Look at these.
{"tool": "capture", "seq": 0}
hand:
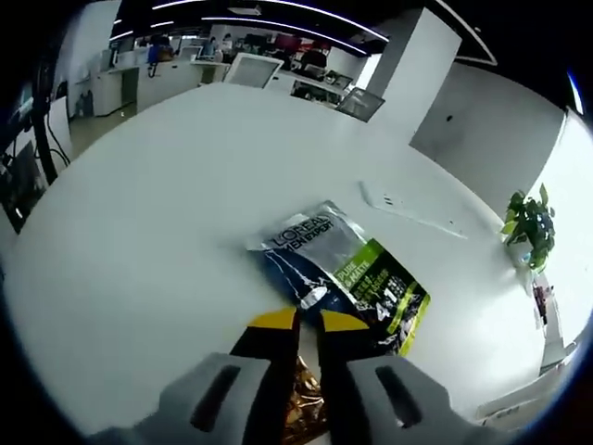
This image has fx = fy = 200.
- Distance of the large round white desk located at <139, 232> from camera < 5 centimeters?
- No.
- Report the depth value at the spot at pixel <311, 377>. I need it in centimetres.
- 9 centimeters.
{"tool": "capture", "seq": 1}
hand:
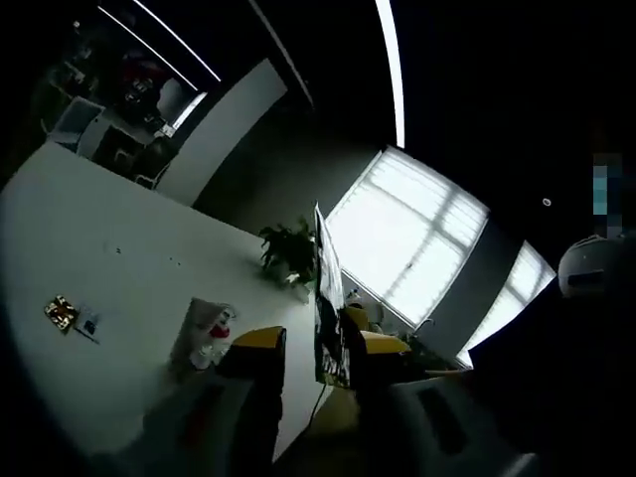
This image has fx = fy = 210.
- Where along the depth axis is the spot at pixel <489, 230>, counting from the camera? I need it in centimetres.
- 202 centimeters.
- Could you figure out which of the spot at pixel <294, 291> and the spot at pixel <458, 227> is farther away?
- The spot at pixel <458, 227>.
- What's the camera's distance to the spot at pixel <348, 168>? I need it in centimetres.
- 282 centimeters.
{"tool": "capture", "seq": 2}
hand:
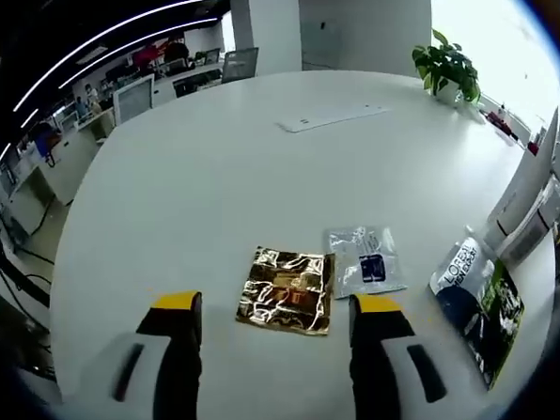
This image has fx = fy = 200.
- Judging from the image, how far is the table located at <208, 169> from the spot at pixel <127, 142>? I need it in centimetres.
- 35 centimeters.
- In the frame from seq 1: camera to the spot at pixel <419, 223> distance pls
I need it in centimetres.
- 241 centimeters.
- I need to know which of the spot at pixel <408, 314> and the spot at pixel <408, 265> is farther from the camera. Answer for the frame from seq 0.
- The spot at pixel <408, 265>.
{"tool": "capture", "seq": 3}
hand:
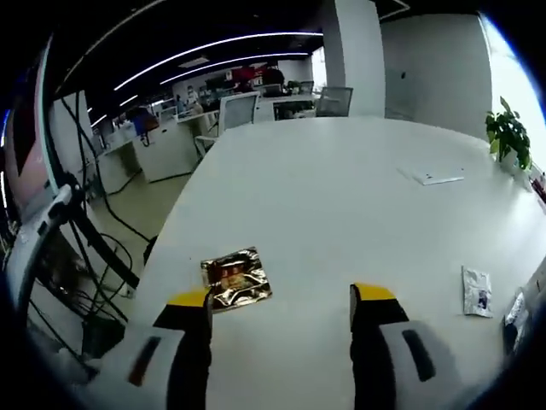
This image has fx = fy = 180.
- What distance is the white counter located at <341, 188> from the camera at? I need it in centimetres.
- 26 centimeters.
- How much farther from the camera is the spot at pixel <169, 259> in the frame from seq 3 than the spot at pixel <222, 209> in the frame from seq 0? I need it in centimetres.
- 3 centimeters.
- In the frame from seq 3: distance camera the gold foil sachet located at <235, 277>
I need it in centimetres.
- 16 centimeters.
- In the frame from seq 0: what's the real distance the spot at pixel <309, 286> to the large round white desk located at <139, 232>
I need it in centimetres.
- 14 centimeters.
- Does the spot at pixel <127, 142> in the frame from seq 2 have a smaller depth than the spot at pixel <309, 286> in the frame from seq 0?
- No.
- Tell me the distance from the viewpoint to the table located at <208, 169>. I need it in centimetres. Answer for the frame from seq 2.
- 25 centimeters.
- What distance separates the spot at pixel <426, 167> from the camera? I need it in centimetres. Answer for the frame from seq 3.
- 29 centimeters.
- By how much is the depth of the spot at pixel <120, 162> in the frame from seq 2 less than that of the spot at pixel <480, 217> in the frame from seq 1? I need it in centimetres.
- 182 centimeters.
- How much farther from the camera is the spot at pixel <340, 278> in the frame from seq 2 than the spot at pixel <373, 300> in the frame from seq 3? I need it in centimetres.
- 6 centimeters.
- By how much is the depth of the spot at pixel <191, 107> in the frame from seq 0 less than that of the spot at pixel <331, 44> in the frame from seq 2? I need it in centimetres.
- 186 centimeters.
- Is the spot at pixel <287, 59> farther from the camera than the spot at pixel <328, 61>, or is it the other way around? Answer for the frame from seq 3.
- The spot at pixel <287, 59>.
